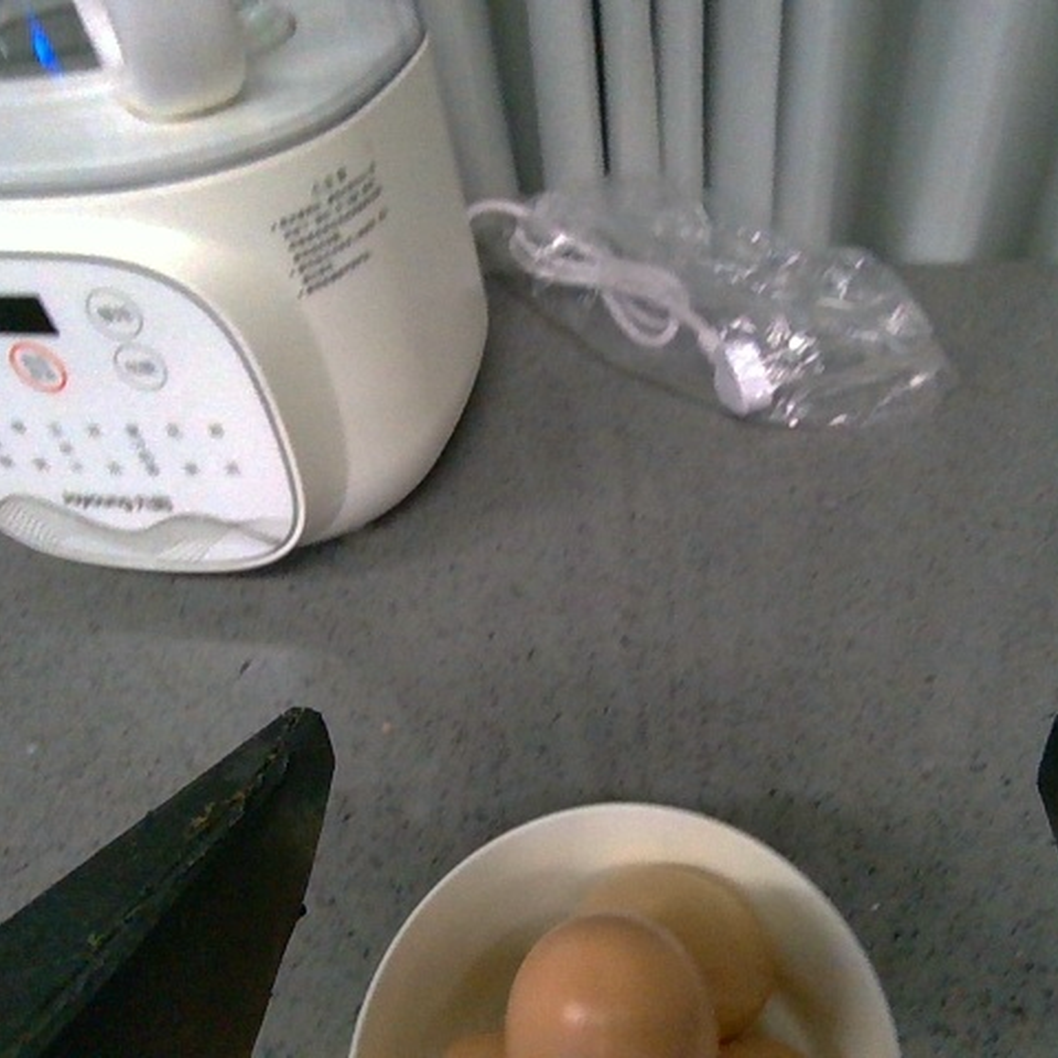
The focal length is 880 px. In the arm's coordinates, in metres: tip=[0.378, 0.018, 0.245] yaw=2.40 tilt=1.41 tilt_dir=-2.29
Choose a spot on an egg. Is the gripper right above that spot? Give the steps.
Egg: pixel (607, 986)
Going straight down, the gripper lands: below the image
Gap right in the image ≈ -0.014 m
Gap up in the image ≈ 0.008 m
Image right, in the arm's axes = (cos(yaw), sin(yaw)) = (cos(2.40), sin(2.40)) = (-0.737, 0.675)
Image up, in the arm's axes = (-sin(yaw), cos(yaw)) = (-0.675, -0.737)
Move = gap right × image right + gap up × image up = -0.014 × (-0.737, 0.675) + 0.008 × (-0.675, -0.737) = (0.005, -0.015) m
Goal = tip + move = (0.378, 0.018) + (0.005, -0.015) = (0.383, 0.003) m
Distance to move = √(0.005² + (-0.015)²) = 0.016 m
Lined up (within 0.02 m)? 0.016 < 0.02, so yes
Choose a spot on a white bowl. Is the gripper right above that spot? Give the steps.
White bowl: pixel (441, 981)
Going straight down, the gripper lands: below the image
Gap right in the image ≈ -0.059 m
Gap up in the image ≈ 0.032 m
Image right, in the arm's axes = (cos(yaw), sin(yaw)) = (cos(2.40), sin(2.40)) = (-0.737, 0.675)
Image up, in the arm's axes = (-sin(yaw), cos(yaw)) = (-0.675, -0.737)
Move = gap right × image right + gap up × image up = -0.059 × (-0.737, 0.675) + 0.032 × (-0.675, -0.737) = (0.022, -0.063) m
Goal = tip + move = (0.378, 0.018) + (0.022, -0.063) = (0.400, -0.045) m
Distance to move = √(0.022² + (-0.063)²) = 0.067 m
Lined up (within 0.02 m)? 0.067 ≥ 0.02, so no
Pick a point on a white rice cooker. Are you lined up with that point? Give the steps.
White rice cooker: pixel (190, 309)
Going straight down, the gripper lands: below the image
Gap right in the image ≈ -0.132 m
Gap up in the image ≈ 0.180 m
Image right, in the arm's axes = (cos(yaw), sin(yaw)) = (cos(2.40), sin(2.40)) = (-0.737, 0.675)
Image up, in the arm's axes = (-sin(yaw), cos(yaw)) = (-0.675, -0.737)
Move = gap right × image right + gap up × image up = -0.132 × (-0.737, 0.675) + 0.180 × (-0.675, -0.737) = (-0.024, -0.222) m
Goal = tip + move = (0.378, 0.018) + (-0.024, -0.222) = (0.354, -0.204) m
Distance to move = √((-0.024)² + (-0.222)²) = 0.223 m
Lined up (within 0.02 m)? 0.223 ≥ 0.02, so no
